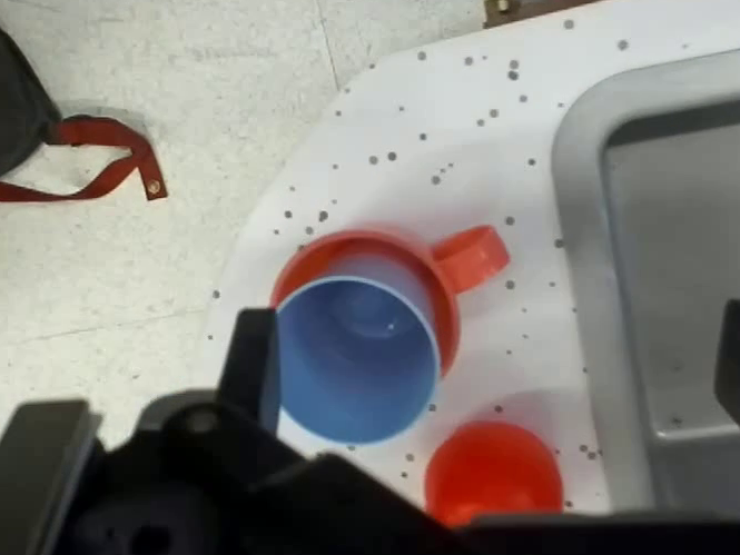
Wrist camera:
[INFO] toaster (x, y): Can't see any toaster
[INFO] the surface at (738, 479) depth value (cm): 33
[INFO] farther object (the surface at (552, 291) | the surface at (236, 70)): surface at (236, 70)
